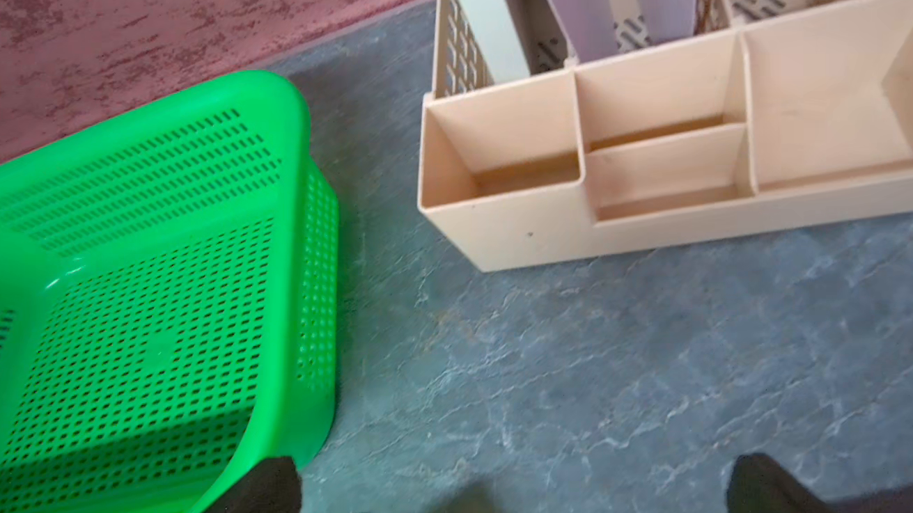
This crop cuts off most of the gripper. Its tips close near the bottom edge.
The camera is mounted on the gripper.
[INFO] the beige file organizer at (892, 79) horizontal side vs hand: right
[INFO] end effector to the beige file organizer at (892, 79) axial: 181 mm
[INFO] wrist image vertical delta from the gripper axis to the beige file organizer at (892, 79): up: 42 mm
